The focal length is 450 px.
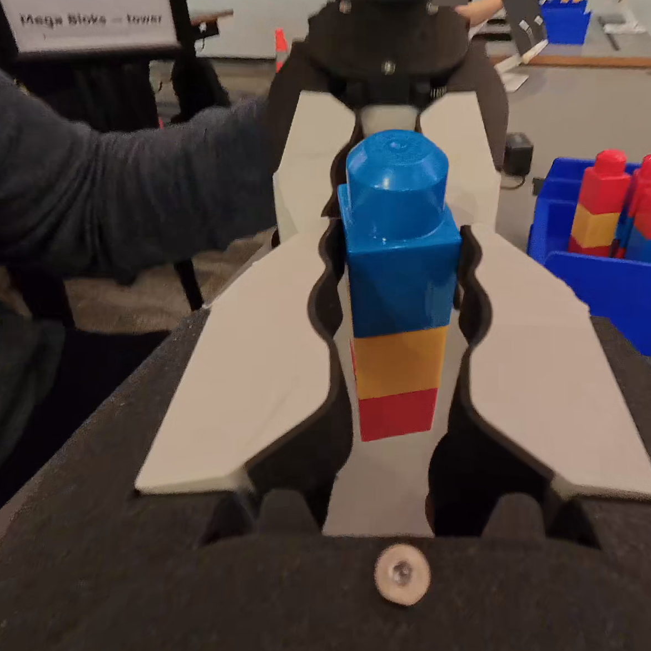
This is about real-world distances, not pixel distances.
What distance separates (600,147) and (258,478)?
1028 mm

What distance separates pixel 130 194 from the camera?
378 millimetres

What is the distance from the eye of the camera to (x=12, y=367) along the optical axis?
1.357ft

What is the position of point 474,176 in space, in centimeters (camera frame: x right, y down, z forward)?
(5.9, -5.9, 16.1)

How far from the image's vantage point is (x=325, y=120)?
178 mm

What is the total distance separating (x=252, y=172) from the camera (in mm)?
328

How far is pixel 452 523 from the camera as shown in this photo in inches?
11.42

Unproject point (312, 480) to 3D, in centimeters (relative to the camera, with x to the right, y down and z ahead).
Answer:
(-0.1, 2.4, 7.8)

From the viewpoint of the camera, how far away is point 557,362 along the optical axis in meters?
0.076

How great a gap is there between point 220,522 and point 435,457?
0.933 ft

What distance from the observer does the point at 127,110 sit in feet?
2.431

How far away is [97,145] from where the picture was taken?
392mm

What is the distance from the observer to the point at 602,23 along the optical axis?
183.9 cm

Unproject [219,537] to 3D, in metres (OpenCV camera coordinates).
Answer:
(-0.013, 0.027, 0.067)
